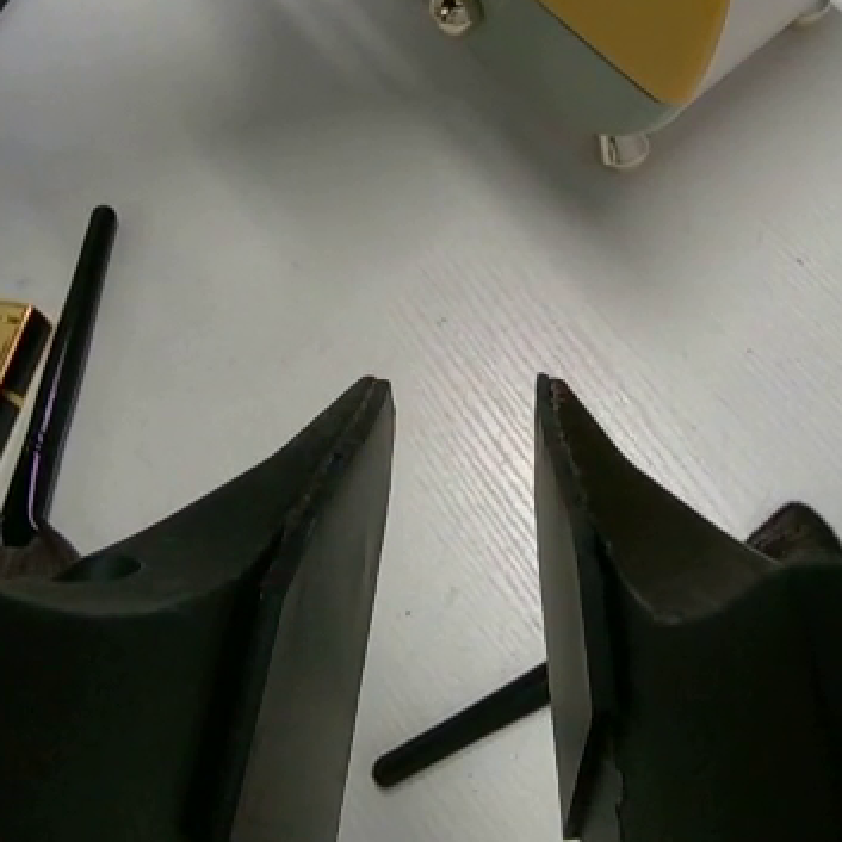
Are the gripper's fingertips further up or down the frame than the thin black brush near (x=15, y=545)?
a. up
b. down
a.

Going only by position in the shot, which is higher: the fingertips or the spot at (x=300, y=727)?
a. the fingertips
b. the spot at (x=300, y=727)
a.

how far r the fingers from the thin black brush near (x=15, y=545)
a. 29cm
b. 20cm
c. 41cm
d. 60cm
a.

